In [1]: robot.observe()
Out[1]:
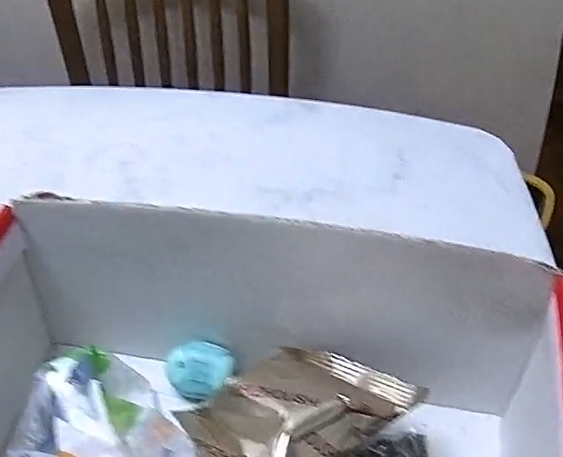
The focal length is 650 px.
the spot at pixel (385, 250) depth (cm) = 29.3
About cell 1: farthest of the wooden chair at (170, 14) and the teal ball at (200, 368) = wooden chair
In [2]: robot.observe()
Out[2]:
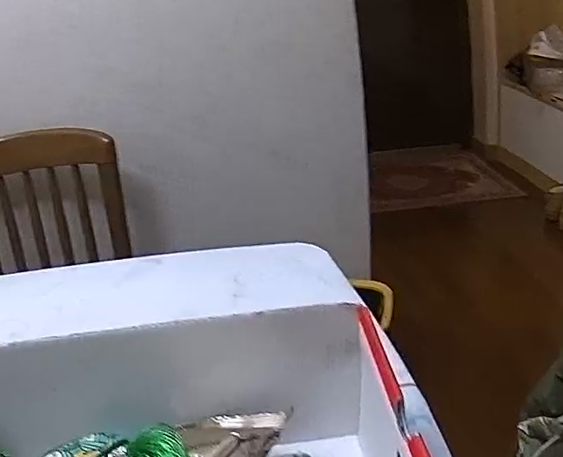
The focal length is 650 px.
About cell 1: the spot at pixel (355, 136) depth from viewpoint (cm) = 56.3
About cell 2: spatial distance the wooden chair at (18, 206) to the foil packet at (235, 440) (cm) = 104.9
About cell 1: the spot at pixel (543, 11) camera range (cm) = 115.9
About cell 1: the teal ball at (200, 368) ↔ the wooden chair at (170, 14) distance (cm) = 97.7
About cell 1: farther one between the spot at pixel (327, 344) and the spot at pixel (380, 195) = spot at pixel (380, 195)
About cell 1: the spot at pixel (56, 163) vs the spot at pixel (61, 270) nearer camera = spot at pixel (61, 270)
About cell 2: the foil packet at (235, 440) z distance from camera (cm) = 36.5
